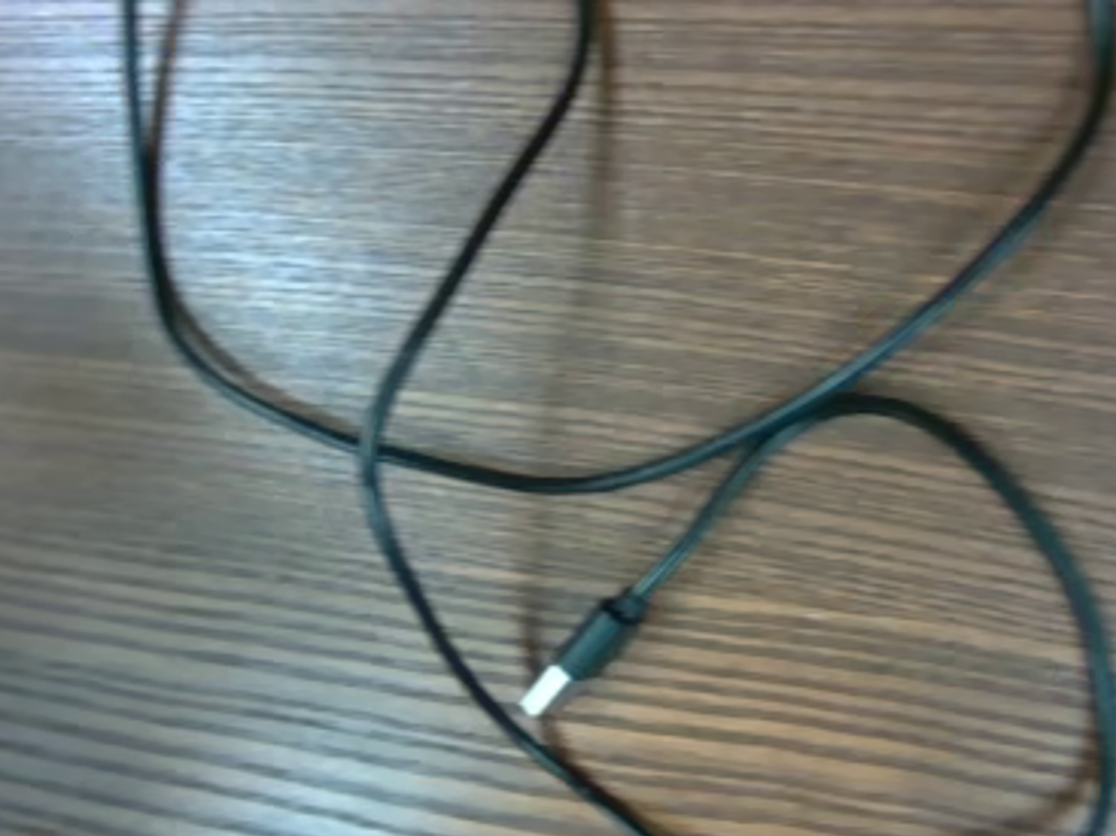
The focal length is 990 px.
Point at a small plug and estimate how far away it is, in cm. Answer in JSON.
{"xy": [603, 636], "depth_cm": 19.3}
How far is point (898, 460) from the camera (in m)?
0.183
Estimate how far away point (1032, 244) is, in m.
0.170
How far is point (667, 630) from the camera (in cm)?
20.1
